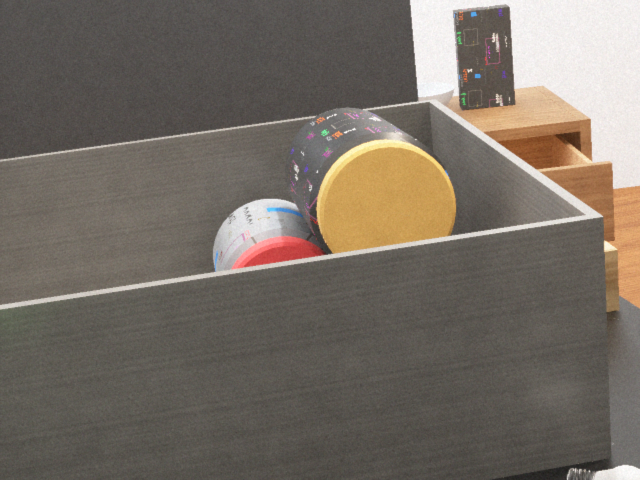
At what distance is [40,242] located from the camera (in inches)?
30.01

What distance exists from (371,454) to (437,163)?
0.162m

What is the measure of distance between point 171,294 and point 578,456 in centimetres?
20.8

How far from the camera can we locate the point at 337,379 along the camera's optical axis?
50.1 cm

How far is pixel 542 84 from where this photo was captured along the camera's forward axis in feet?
12.128

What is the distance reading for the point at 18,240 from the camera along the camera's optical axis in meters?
0.760

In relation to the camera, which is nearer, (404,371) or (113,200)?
(404,371)

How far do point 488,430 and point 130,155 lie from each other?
0.343 metres

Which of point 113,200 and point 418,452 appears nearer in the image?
point 418,452

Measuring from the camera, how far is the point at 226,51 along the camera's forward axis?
1021mm

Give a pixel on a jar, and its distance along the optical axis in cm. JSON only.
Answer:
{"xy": [367, 183], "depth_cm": 58.6}

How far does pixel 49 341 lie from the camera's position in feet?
1.559

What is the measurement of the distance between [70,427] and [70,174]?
29.8cm

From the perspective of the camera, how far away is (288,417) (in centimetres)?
50.2

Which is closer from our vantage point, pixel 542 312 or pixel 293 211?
pixel 542 312

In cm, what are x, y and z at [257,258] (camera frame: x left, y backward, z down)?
(3.6, -65.9, 1.1)

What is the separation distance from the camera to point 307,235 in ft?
2.227

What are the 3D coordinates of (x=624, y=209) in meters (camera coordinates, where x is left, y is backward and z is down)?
(-0.971, -3.596, -0.097)
